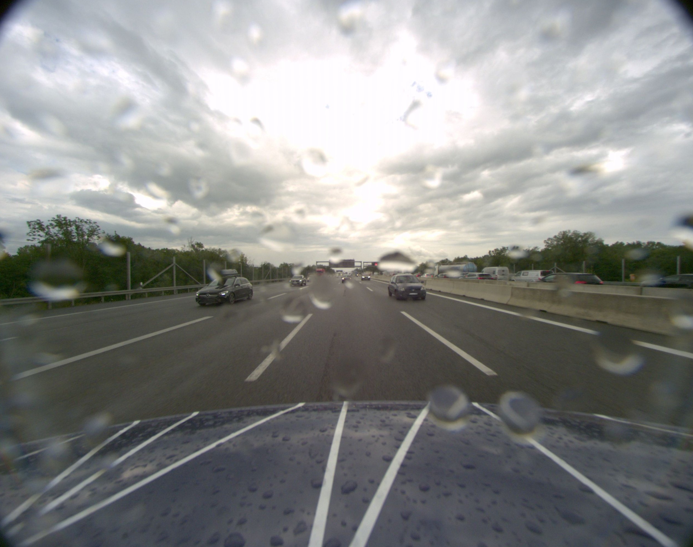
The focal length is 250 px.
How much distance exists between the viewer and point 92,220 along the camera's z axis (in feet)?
183

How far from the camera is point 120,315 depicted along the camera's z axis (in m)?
11.6

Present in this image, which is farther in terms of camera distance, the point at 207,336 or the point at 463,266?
the point at 463,266

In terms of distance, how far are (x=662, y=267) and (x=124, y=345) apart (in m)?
84.5

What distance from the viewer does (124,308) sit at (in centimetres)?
1477

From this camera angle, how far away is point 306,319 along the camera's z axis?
359 inches

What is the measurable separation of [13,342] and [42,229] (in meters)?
65.9

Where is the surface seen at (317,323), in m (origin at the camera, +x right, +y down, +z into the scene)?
(-0.98, 1.70, 8.41)

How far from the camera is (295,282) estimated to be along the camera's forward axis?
1356 inches

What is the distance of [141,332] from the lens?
7.68m

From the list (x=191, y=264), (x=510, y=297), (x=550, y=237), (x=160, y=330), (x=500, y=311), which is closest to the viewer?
(x=160, y=330)

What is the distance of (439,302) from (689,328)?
816 cm

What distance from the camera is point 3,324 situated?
10.2 m

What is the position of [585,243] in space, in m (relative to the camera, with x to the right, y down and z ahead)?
(69.33, -8.54, 72.72)

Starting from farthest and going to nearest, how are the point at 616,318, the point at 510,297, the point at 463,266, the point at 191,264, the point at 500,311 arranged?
the point at 191,264
the point at 463,266
the point at 510,297
the point at 500,311
the point at 616,318

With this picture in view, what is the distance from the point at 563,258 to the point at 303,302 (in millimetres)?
86652

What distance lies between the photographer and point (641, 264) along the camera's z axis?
73318 mm

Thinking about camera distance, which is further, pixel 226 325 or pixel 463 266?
pixel 463 266

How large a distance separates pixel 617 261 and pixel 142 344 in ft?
345

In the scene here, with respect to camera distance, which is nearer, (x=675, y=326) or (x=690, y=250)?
(x=675, y=326)

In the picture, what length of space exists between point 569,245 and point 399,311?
89.0 metres

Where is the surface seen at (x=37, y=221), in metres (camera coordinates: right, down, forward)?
(-59.09, -9.82, 48.06)

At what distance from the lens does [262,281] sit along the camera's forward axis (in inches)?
2330
